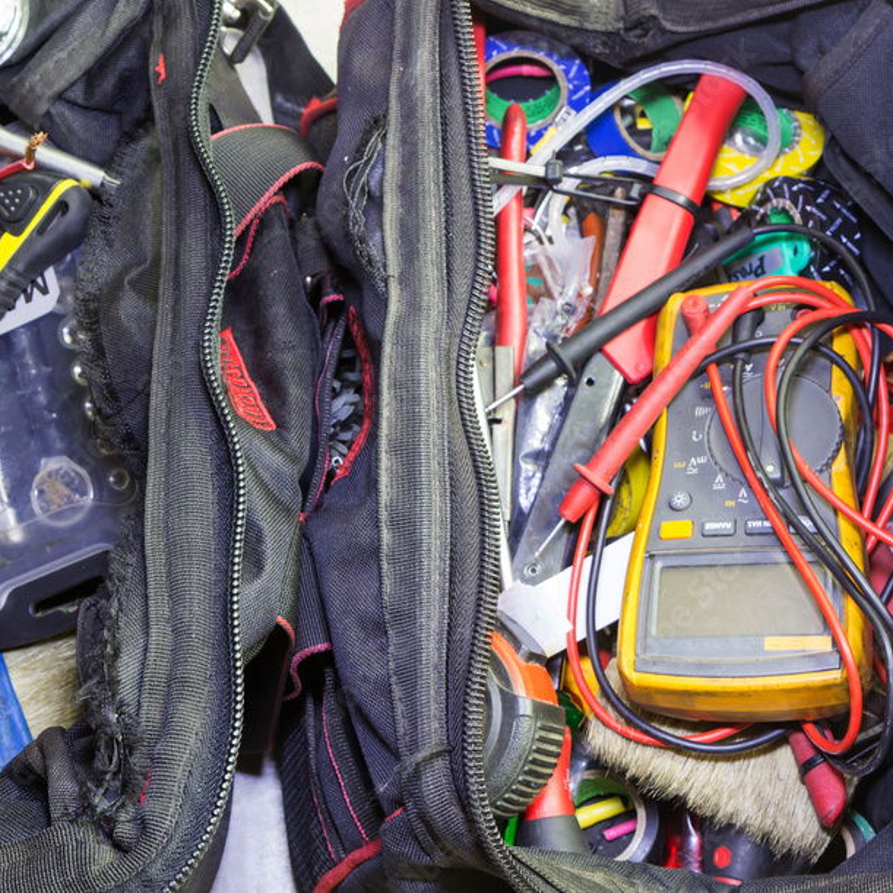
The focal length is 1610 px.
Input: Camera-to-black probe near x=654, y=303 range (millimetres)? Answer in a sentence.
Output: The estimated depth of the black probe near x=654, y=303 from the camera is 673 mm.
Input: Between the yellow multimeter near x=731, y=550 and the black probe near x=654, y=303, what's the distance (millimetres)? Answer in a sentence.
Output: Going straight from the yellow multimeter near x=731, y=550 to the black probe near x=654, y=303 covers 110 mm.
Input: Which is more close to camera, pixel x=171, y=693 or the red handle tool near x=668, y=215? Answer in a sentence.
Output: Between pixel x=171, y=693 and the red handle tool near x=668, y=215, the one closer to the camera is pixel x=171, y=693.
